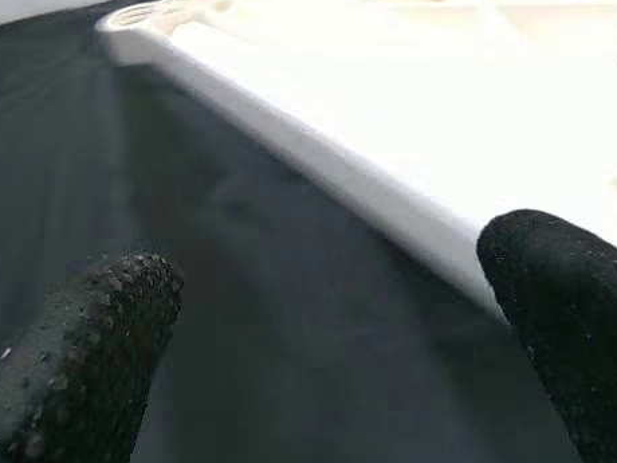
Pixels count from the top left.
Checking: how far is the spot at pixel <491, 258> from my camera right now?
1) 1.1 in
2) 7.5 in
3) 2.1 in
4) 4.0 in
4
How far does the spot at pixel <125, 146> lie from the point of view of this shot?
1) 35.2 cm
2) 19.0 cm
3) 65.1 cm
1
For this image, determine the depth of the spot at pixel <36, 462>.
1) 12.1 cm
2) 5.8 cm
2
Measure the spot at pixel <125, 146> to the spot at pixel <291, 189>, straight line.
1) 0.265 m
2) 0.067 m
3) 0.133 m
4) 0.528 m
3
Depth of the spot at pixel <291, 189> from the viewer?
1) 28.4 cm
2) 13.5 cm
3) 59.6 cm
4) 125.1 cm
1
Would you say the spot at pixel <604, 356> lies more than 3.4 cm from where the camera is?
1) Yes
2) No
1
